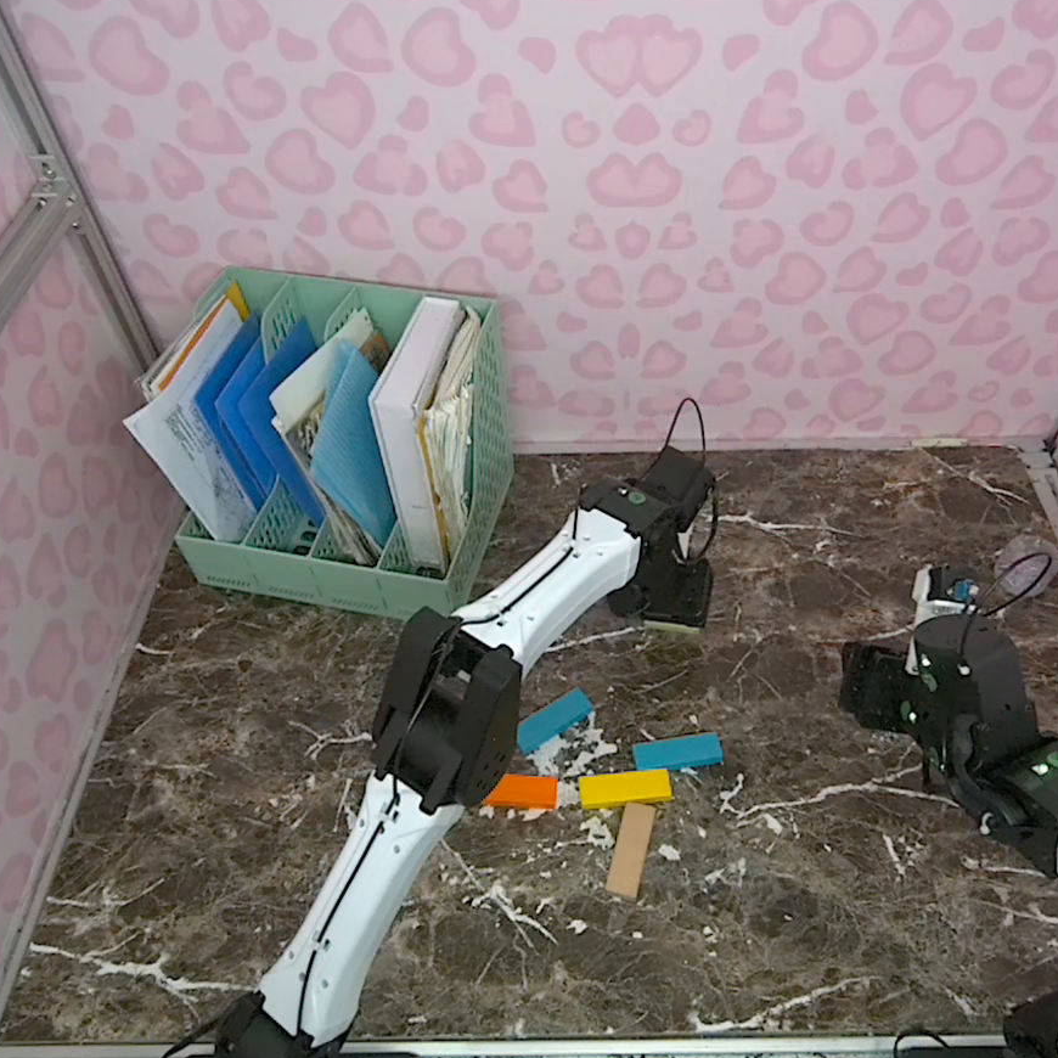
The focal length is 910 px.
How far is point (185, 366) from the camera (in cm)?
96.7
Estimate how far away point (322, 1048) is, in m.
0.655
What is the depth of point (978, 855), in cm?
88.3
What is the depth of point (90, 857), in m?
0.892
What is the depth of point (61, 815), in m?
0.968
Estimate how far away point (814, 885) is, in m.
0.864
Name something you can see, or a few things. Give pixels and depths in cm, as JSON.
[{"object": "yellow building block", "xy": [650, 786], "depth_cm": 91.6}, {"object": "blue folders", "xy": [237, 398], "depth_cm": 98.1}, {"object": "white paper sheets", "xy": [164, 420], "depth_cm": 93.8}, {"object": "green plastic file basket", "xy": [335, 442], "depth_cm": 92.5}, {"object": "white booklets stack", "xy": [421, 389], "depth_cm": 93.8}, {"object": "natural wood building block", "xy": [628, 872], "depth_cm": 87.0}]
